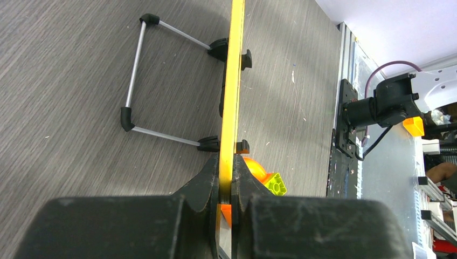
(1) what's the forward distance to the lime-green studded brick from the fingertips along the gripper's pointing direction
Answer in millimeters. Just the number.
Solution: 73
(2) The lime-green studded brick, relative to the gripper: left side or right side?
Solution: right
